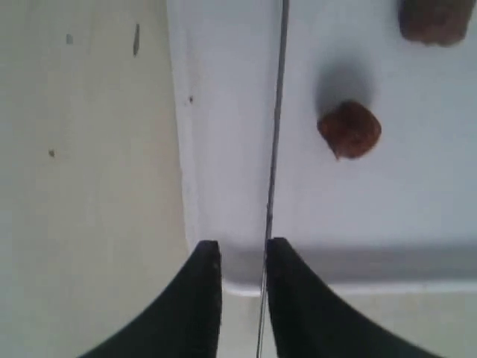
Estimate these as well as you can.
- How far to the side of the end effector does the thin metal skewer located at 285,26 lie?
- 2.1 cm to the right
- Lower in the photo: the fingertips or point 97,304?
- point 97,304
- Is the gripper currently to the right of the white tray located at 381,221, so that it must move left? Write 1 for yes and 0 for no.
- 0
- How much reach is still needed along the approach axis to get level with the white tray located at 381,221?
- 5.9 cm
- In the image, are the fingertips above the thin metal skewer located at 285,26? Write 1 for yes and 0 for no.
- 0
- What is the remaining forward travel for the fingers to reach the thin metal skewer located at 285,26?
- 7.7 cm
